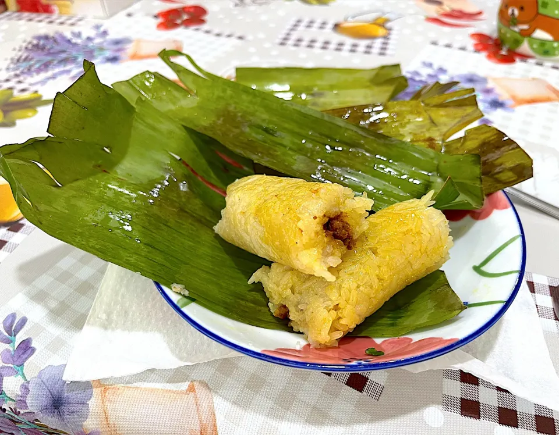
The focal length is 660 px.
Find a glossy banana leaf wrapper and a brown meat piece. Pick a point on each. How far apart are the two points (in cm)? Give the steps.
Glossy banana leaf wrapper: pixel (305, 138), depth ~ 39.5 cm
Brown meat piece: pixel (339, 230), depth ~ 30.4 cm
Difference in the image plane ~ 5.4 cm
Depth difference = 39.5 - 30.4 = 9.1 cm
Distance = sqrt(difference in the image plane**2 + depth difference**2) = sqrt(5.4**2 + 9.1**2) = 10.6 cm
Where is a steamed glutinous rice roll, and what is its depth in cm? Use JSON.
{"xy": [361, 271], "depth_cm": 30.7}
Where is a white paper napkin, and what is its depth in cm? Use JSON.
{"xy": [135, 332], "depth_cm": 32.6}
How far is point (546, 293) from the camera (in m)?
0.353
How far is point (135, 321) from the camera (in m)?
0.331
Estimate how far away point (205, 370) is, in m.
0.316
